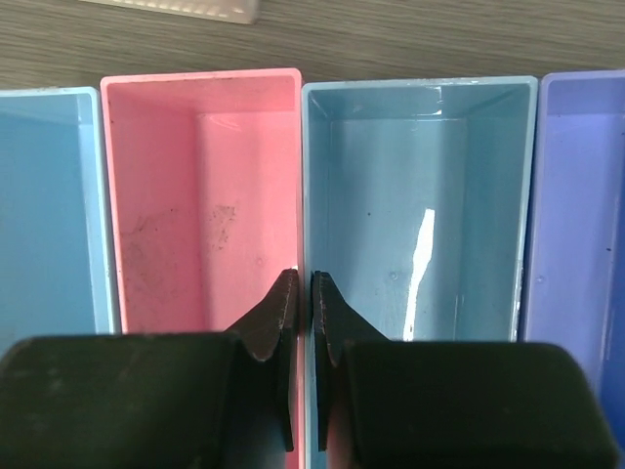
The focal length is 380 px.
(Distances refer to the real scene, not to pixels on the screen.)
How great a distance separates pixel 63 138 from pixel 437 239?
20.3 centimetres

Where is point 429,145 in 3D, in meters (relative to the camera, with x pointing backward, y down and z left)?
(-0.186, -0.043, -0.056)

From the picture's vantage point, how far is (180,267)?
0.624 feet

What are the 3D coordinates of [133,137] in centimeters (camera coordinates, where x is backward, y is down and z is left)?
(-15.3, -3.9, 7.3)

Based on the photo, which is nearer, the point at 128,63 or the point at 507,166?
the point at 507,166

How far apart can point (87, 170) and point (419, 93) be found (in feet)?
0.596

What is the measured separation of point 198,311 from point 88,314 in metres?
0.069

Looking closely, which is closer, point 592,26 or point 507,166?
point 507,166

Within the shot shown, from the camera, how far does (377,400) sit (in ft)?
0.109

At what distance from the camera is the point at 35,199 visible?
0.630 ft

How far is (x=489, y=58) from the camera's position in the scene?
0.597 feet

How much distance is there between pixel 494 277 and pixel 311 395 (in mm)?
87

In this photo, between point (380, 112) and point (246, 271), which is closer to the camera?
point (380, 112)

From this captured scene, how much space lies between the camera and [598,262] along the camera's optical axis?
0.636ft

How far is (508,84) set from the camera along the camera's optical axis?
0.124 meters

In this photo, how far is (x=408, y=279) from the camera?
19.9 centimetres

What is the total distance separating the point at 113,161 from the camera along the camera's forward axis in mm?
144

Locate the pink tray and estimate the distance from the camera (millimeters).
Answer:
(200, 205), 204 millimeters
